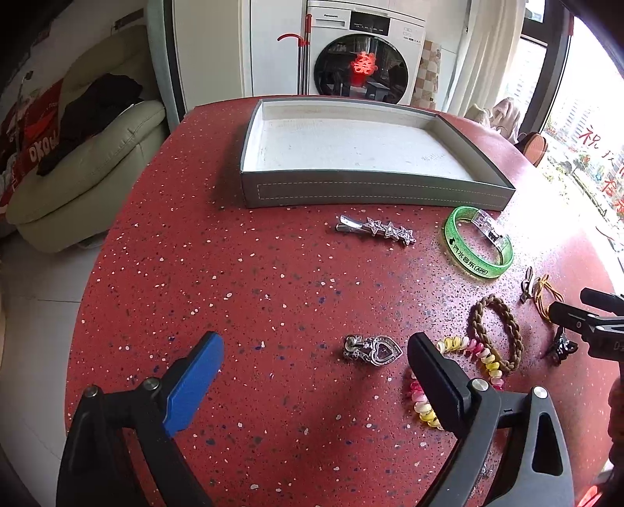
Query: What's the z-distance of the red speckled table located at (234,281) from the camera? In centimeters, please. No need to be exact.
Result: 15 centimeters.
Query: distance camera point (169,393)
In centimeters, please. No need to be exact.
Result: 6 centimeters.
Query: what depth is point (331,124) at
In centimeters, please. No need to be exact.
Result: 29 centimeters.
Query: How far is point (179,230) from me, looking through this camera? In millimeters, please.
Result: 179 millimeters.
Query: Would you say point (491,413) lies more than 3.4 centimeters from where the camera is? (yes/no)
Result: Yes.
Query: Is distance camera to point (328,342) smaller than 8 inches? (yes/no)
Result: Yes.
